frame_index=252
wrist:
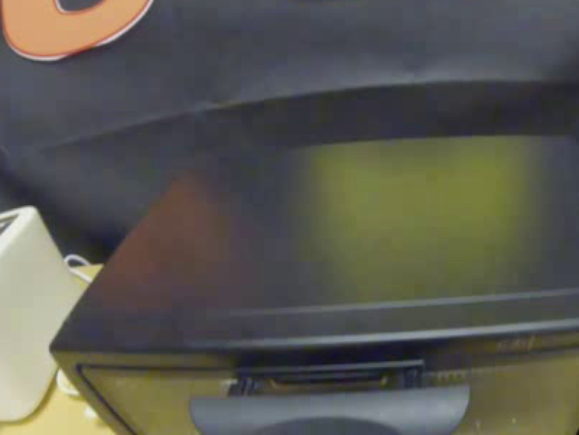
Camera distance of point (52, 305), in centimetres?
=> 45.5
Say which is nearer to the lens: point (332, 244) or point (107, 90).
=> point (332, 244)
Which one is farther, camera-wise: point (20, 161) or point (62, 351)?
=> point (20, 161)
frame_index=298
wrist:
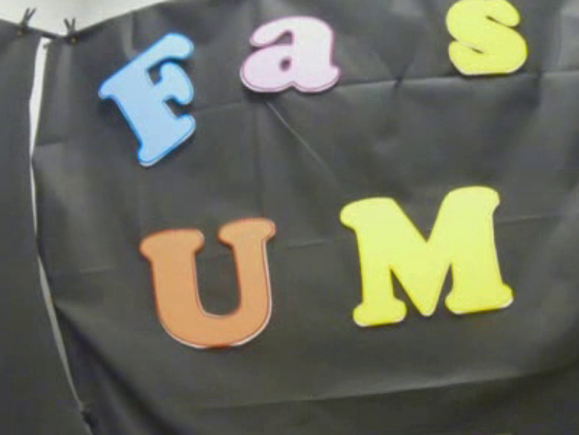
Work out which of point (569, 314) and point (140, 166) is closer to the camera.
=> point (569, 314)
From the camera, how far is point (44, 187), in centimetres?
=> 111.3
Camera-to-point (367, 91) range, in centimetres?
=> 101.9
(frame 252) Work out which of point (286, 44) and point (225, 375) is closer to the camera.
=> point (225, 375)
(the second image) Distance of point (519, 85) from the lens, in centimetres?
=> 93.6
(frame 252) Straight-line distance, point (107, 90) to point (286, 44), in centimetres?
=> 29.3
